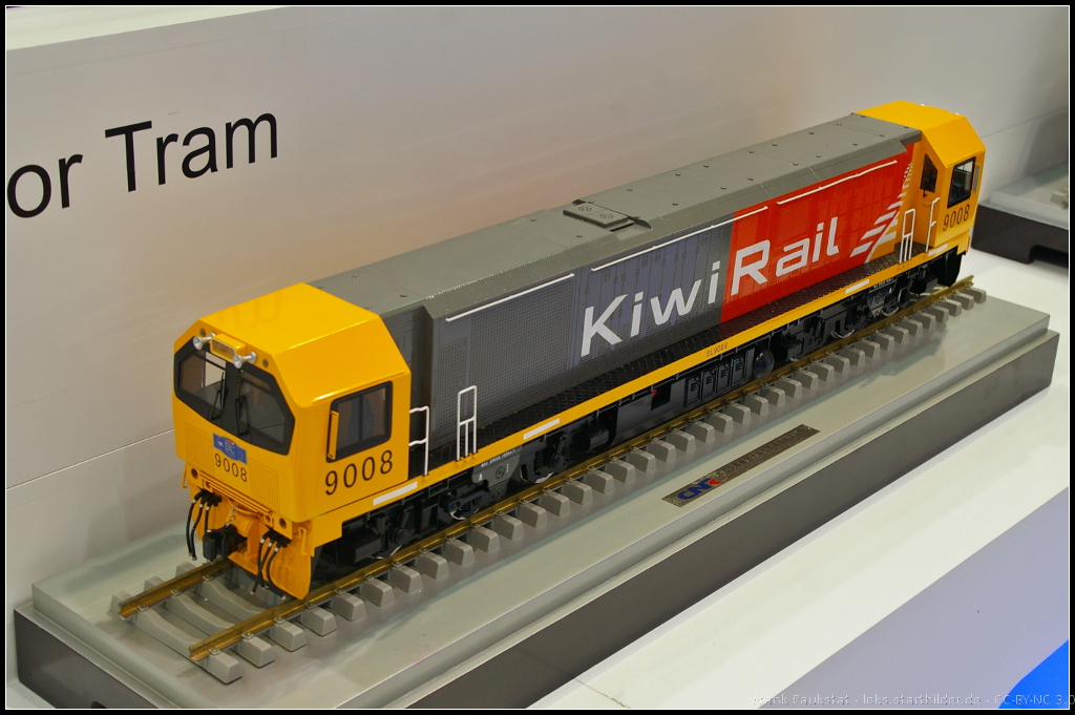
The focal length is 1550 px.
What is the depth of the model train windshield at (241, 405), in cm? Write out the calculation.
Edge pixels: (175, 365), (293, 425)
Actual size ≈ 8.3 cm
Apparent size = √((293 − 175)² + (425 − 365)²) = 132 px
Distance from the camera = focal length × actual size ÷ apparent size = 1550 × 8.3 ÷ 132 = 97.5 cm
